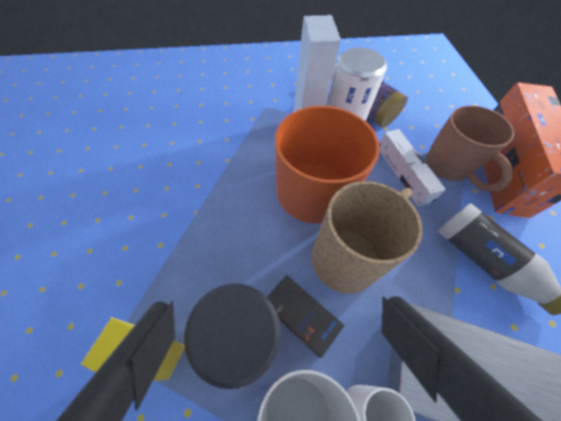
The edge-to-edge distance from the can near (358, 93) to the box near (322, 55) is 1.4 cm.
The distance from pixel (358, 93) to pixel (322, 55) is 8.2 cm.
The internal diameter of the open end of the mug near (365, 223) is 8.0 cm.
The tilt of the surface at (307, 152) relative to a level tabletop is 86 degrees.
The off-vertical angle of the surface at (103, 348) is 90 degrees.
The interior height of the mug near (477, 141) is 7.5 cm.
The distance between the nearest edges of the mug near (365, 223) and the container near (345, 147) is 0.8 cm.
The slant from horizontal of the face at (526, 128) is 90 degrees.
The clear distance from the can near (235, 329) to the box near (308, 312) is 0.8 cm.
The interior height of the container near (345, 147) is 10.2 cm.
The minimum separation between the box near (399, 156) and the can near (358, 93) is 3.7 cm.
